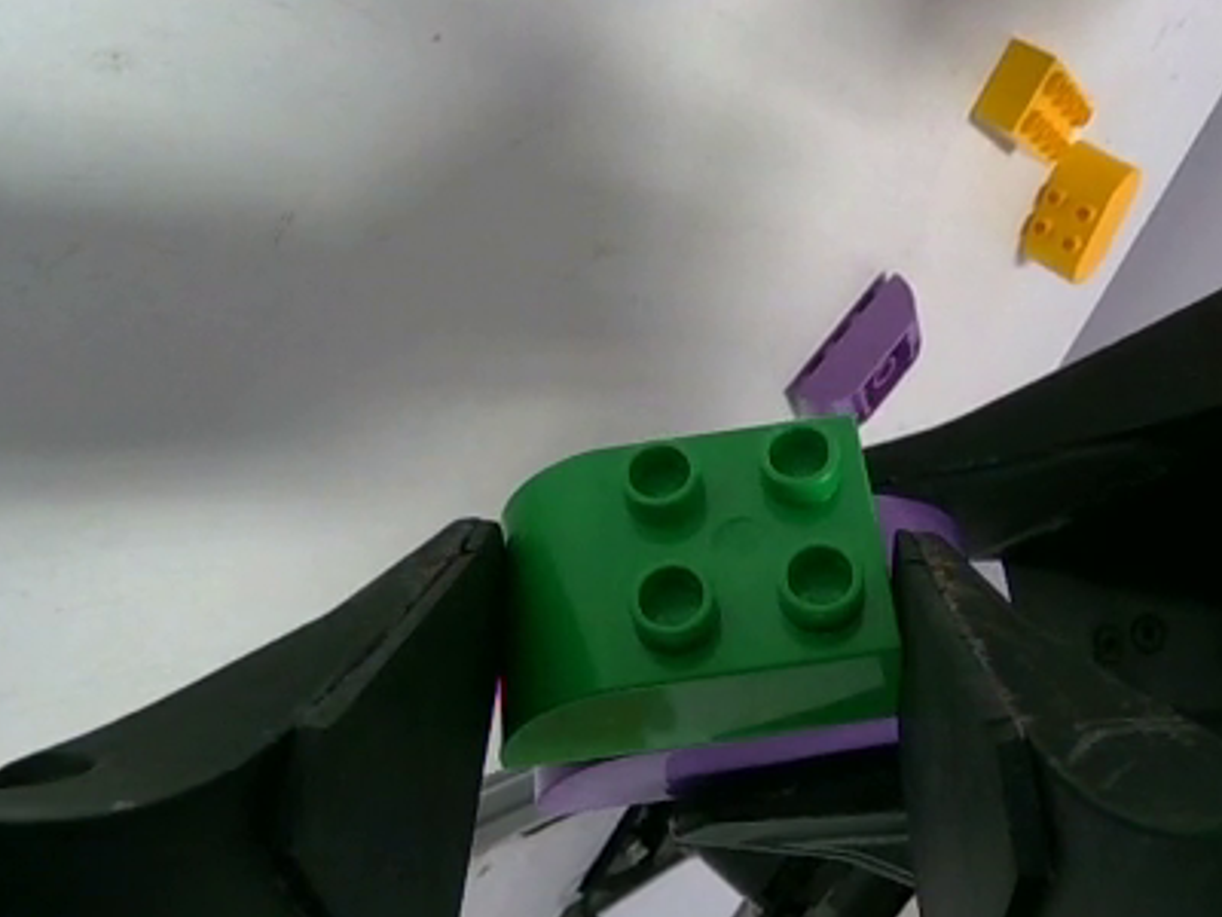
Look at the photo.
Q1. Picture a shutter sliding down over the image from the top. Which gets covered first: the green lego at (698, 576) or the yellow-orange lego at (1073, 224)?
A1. the yellow-orange lego

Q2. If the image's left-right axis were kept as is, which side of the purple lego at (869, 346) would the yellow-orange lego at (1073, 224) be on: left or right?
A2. right

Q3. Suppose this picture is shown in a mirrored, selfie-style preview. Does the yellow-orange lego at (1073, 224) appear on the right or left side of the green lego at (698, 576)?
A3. left

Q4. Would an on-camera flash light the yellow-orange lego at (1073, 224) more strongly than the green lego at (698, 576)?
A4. no

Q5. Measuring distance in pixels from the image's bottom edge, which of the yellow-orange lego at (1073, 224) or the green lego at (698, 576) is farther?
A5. the yellow-orange lego

